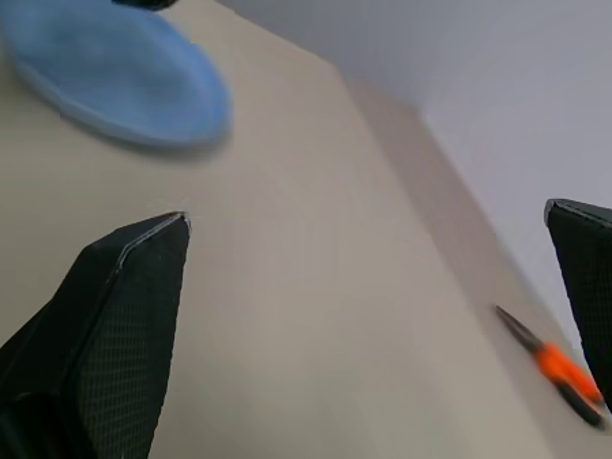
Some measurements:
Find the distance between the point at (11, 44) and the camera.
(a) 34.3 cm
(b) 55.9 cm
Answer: a
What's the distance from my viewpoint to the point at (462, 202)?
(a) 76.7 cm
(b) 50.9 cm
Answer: a
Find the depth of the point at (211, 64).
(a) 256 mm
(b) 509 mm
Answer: b
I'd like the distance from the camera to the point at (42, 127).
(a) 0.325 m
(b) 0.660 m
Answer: a
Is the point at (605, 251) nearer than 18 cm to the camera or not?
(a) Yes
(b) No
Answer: a
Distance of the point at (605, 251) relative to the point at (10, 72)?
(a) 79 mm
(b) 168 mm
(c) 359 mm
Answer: c
